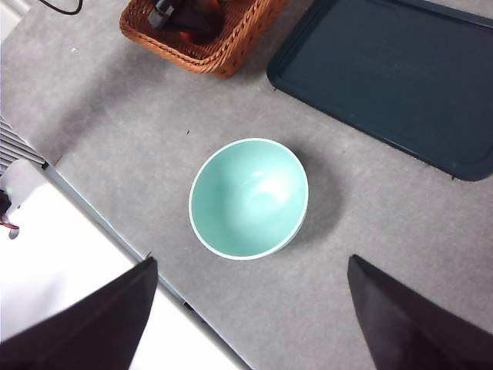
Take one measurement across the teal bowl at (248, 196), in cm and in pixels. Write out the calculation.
True span ≈ 11.6 cm
Opposite edges: (189, 199), (307, 199)
Apparent span = 307 - 189 = 118 px
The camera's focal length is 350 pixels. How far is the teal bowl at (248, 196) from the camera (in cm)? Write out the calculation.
Depth = focal length × true span / apparent span = 350 × 11.6 / 118 = 34.4 cm
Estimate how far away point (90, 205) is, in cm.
46.0
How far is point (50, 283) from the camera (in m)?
0.440
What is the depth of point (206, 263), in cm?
37.9
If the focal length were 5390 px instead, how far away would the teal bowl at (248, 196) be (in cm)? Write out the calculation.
Depth = focal length × true span / apparent span = 5390 × 11.6 / 118 = 529.9 cm
